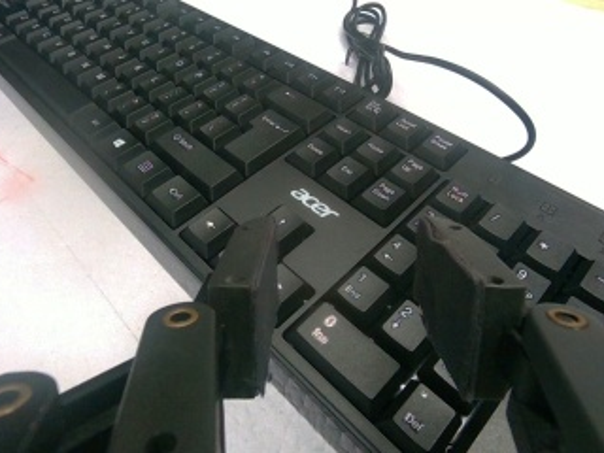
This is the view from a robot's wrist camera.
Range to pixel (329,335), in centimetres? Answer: Looks like 12.8 cm.
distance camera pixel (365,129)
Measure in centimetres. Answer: 19.4 cm.
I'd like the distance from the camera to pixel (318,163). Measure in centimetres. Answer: Around 17.6 cm.
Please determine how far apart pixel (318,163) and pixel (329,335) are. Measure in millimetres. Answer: ~77 mm
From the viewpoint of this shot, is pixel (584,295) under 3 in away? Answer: no
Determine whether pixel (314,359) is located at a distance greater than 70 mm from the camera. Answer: yes
